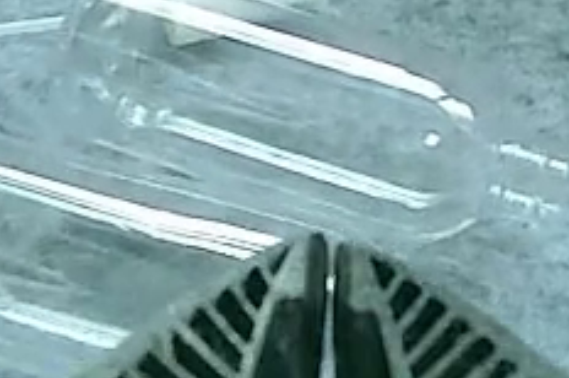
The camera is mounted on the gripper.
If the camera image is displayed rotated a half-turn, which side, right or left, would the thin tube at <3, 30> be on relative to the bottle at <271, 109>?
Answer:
Right.
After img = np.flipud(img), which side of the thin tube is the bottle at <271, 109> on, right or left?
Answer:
Right.
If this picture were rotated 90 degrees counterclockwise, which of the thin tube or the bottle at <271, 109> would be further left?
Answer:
The thin tube.
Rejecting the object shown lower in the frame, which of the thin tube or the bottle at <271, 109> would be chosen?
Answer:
The thin tube.
